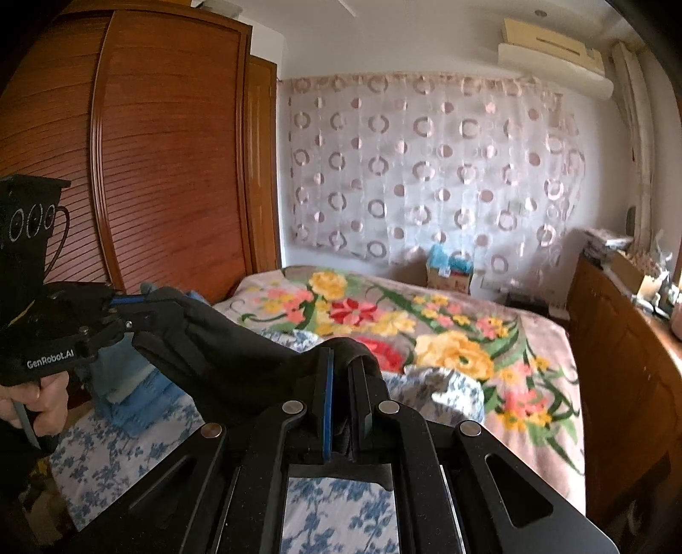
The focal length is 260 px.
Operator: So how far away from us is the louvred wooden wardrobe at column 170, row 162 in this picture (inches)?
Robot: 30.4 inches
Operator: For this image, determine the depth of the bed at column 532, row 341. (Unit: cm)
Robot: 90.0 centimeters
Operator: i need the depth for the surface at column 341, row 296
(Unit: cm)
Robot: 120.4 centimeters
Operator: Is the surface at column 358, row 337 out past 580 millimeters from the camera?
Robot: Yes
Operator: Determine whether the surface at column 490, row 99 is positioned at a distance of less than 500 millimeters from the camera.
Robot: No
